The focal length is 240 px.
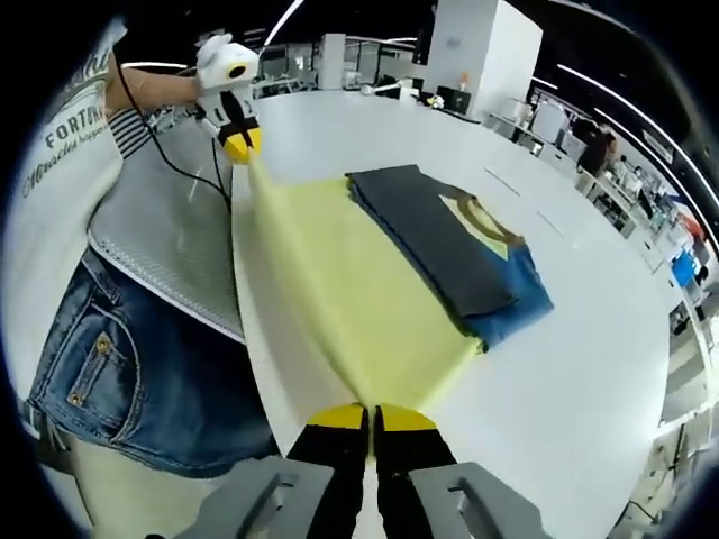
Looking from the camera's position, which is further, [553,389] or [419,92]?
[419,92]

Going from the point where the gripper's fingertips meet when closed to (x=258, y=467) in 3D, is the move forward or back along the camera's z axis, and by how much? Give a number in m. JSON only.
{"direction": "back", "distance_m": 0.078}

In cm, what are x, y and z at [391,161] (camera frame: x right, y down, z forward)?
(4.7, -26.7, 43.1)

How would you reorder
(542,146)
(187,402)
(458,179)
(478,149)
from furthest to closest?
(542,146), (478,149), (458,179), (187,402)

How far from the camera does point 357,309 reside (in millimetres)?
222

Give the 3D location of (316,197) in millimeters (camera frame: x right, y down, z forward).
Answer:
(-77, -141, 325)

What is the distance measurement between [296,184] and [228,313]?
0.244m

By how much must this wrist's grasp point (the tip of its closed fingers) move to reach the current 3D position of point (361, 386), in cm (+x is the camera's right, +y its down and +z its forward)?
(-1.5, -0.8, -1.4)

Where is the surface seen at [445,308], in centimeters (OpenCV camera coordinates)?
(7.8, 1.6, 23.1)

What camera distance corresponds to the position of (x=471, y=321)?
0.217 metres

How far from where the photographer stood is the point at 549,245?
333 millimetres

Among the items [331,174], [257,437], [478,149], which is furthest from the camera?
[478,149]

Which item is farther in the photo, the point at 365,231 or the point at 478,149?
the point at 478,149

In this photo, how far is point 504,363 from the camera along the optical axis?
0.655 feet

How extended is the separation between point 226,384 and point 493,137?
4.006ft

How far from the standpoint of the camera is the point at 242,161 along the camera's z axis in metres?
0.235

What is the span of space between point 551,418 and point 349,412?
0.218 metres

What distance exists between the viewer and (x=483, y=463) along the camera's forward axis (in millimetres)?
143

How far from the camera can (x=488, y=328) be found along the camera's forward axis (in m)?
0.210

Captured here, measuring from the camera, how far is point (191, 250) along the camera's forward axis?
197 millimetres

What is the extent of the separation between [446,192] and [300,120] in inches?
23.44

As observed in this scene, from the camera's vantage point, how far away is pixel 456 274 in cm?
25.7

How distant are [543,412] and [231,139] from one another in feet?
1.520

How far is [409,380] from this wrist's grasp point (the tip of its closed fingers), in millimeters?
64

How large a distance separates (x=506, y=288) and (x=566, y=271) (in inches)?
7.09

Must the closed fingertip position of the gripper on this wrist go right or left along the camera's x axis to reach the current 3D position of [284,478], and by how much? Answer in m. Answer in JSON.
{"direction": "left", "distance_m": 0.034}

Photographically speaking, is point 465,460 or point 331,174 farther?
point 331,174
